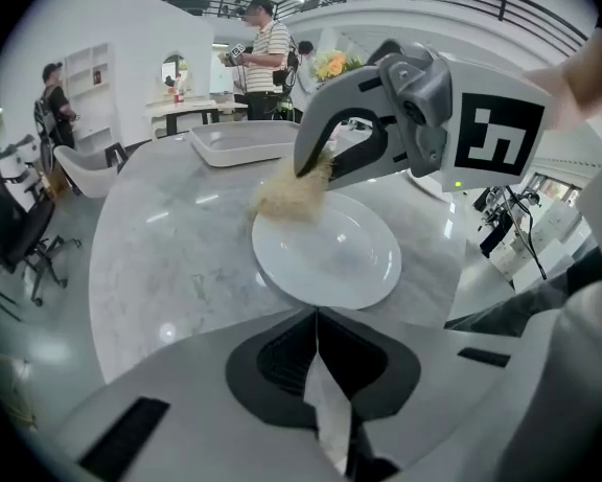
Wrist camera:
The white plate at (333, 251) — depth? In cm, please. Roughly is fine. Roughly 14 cm.
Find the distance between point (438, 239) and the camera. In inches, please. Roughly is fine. Around 8 in.
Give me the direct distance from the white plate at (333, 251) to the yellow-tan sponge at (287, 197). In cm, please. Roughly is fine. The distance is about 6 cm.
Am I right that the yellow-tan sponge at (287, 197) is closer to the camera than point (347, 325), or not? No.
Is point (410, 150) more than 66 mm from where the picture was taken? Yes.
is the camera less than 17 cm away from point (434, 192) No.
